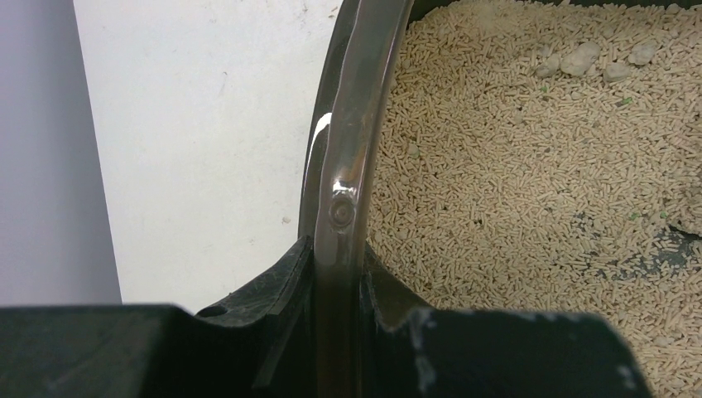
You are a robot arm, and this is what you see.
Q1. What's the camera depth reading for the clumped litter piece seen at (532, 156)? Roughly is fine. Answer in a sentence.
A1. The distance between the lens and the clumped litter piece seen at (532, 156) is 9 inches.

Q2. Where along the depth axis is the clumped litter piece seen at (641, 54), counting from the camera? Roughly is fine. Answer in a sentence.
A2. The clumped litter piece seen at (641, 54) lies at roughly 8 inches from the camera.

